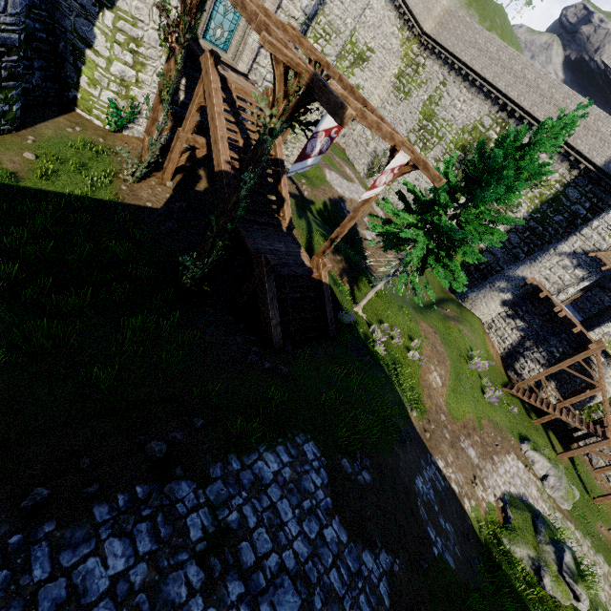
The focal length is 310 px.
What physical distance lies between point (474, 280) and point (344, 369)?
24.9 meters

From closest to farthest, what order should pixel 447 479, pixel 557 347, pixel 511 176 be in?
pixel 511 176
pixel 447 479
pixel 557 347

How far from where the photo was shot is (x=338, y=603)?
4883 mm

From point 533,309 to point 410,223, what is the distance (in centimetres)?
1860

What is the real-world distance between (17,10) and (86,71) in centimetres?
436

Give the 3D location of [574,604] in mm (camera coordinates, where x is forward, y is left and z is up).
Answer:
(12523, -11017, -12269)

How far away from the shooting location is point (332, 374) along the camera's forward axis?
382 inches

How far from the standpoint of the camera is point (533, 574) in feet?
41.5

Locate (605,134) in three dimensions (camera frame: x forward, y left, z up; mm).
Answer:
(22922, -22528, 12858)

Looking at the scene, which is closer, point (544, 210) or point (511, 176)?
point (511, 176)

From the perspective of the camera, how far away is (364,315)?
51.4ft

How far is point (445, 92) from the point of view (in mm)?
30422

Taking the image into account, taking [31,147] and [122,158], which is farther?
[122,158]

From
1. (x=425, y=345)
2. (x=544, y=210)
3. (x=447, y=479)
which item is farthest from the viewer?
(x=544, y=210)

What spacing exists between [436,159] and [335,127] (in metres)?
28.7

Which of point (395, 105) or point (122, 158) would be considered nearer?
point (122, 158)

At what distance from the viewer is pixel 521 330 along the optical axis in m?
25.3

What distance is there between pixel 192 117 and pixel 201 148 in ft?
4.60

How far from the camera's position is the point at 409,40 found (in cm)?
3145

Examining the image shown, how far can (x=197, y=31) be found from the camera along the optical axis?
13.0 m

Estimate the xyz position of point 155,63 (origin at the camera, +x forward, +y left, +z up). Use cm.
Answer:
(1318, 649, 1044)

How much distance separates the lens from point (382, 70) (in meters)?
32.8

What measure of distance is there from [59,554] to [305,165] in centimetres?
884
